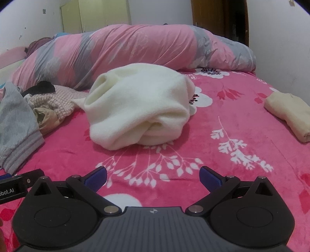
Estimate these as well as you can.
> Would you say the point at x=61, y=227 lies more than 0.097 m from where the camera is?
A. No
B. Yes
A. No
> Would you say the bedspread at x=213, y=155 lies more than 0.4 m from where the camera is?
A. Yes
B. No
B. No
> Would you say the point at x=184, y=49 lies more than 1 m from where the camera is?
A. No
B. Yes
A. No
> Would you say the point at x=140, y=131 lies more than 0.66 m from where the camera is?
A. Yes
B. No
B. No
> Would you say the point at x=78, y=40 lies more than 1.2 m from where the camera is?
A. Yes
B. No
B. No
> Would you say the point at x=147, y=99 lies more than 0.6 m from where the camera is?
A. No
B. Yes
A. No
